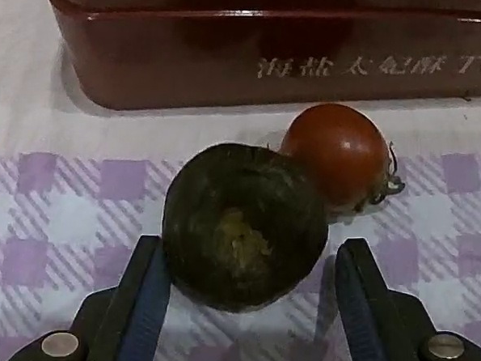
the dark fruit at x=245, y=224 grip opening:
4 centimetres
depth of the dark fruit at x=245, y=224:
11 centimetres
